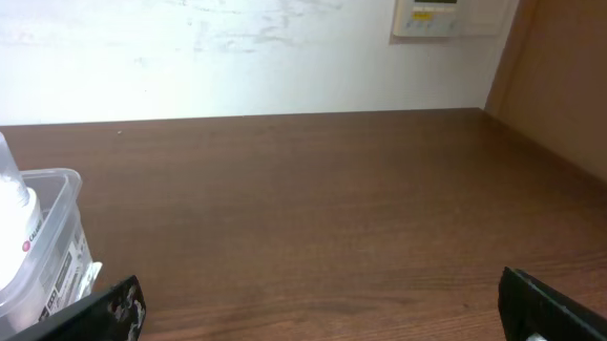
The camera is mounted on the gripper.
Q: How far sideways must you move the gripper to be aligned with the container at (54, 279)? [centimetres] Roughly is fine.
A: Approximately 16 centimetres left.
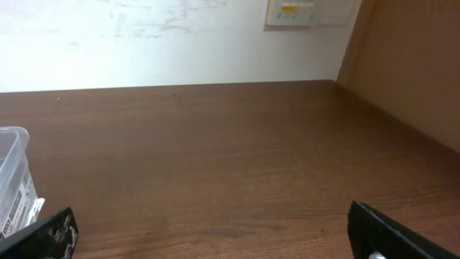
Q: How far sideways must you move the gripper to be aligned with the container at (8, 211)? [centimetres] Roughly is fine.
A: Approximately 16 centimetres left.
